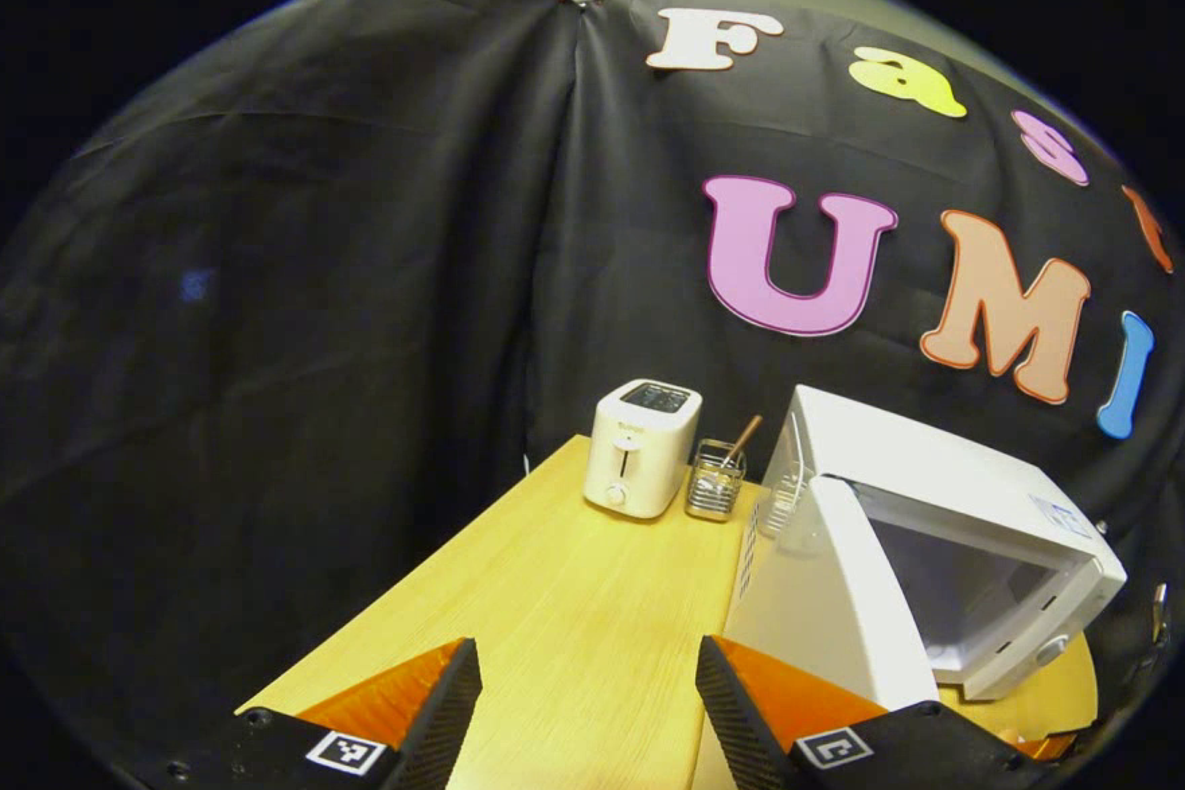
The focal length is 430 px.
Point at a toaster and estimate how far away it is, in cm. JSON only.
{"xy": [644, 446], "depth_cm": 54.4}
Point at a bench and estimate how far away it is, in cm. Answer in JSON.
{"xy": [560, 610], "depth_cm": 41.7}
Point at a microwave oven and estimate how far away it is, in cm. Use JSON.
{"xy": [938, 530], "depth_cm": 23.1}
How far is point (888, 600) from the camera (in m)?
0.145
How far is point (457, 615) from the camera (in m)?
0.388
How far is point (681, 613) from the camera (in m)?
0.433
